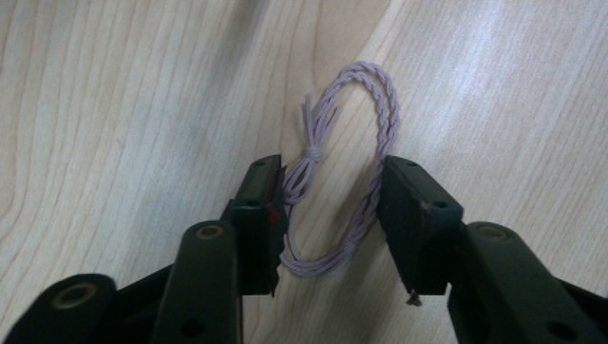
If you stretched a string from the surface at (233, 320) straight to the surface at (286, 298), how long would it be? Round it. around 7 cm
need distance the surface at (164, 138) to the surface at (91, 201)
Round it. around 4 cm
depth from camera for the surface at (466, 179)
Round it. around 11 cm
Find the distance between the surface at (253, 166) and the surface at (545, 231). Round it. around 10 cm
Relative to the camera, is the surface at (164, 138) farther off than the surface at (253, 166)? yes
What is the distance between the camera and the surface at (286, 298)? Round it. around 11 cm
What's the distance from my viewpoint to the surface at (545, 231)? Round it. around 11 cm
